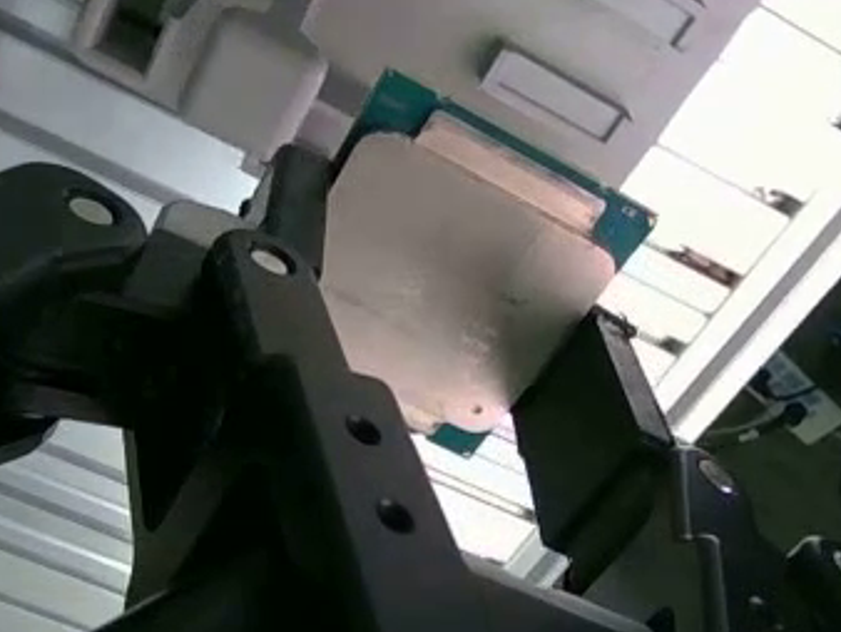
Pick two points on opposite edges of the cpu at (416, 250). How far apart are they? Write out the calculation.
Physical span ~ 4.1 cm
Endpoints: (327, 198), (563, 338)
Span in pixels = sqrt((563 - 327)**2 + (338 - 198)**2) = 274 px
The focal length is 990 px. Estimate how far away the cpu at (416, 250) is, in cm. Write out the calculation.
Depth = focal length * physical span / span in pixels = 990 * 4.1 / 274 = 14.8 cm
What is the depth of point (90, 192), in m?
0.106
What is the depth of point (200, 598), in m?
0.073
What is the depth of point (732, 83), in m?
0.378
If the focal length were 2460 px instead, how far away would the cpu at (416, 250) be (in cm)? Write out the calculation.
Depth = focal length * physical span / span in pixels = 2460 * 4.1 / 274 = 36.8 cm
